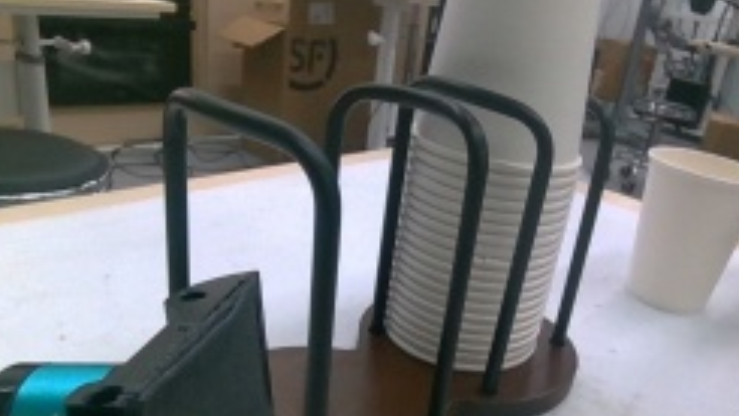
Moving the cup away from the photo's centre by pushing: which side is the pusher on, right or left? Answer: left
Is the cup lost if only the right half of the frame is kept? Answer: no
